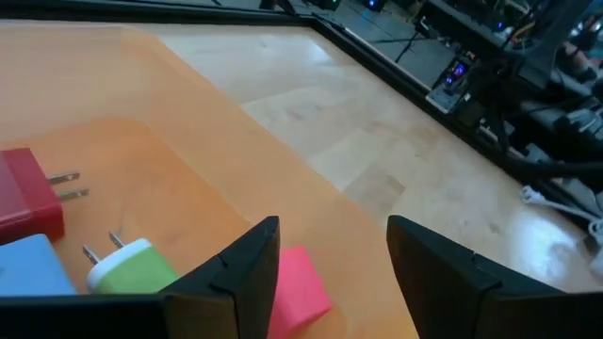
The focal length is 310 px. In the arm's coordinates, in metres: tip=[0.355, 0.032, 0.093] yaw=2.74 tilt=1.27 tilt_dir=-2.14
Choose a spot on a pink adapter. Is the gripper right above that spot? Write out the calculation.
Pink adapter: at (297, 286)
Where the gripper would land: (236, 332)
Gap right in the picture ≈ 0.018 m
Gap up in the picture ≈ 0.014 m
Picture right, in the arm's axes = (cos(yaw), sin(yaw)) = (cos(2.74), sin(2.74)) = (-0.920, 0.391)
Picture up, in the arm's axes = (-sin(yaw), cos(yaw)) = (-0.391, -0.920)
Move = gap right × picture right + gap up × picture up = 0.018 × (-0.920, 0.391) + 0.014 × (-0.391, -0.920) = (-0.022, -0.006) m
Goal = tip + move = (0.355, 0.032) + (-0.022, -0.006) = (0.333, 0.026) m
Length of the move = √((-0.022)² + (-0.006)²) = 0.023 m
Lined up (within 0.02 m)? 0.023 ≥ 0.02, so no
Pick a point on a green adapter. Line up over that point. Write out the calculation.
Green adapter: at (133, 268)
Where the gripper would land: (236, 332)
Gap right in the picture ≈ -0.060 m
Gap up in the picture ≈ 0.005 m
Picture right, in the arm's axes = (cos(yaw), sin(yaw)) = (cos(2.74), sin(2.74)) = (-0.920, 0.391)
Picture up, in the arm's axes = (-sin(yaw), cos(yaw)) = (-0.391, -0.920)
Move = gap right × picture right + gap up × picture up = -0.060 × (-0.920, 0.391) + 0.005 × (-0.391, -0.920) = (0.053, -0.028) m
Goal = tip + move = (0.355, 0.032) + (0.053, -0.028) = (0.408, 0.004) m
Length of the move = √(0.053² + (-0.028)²) = 0.060 m
Lined up before the move (within 0.02 m)? 0.060 ≥ 0.02, so no
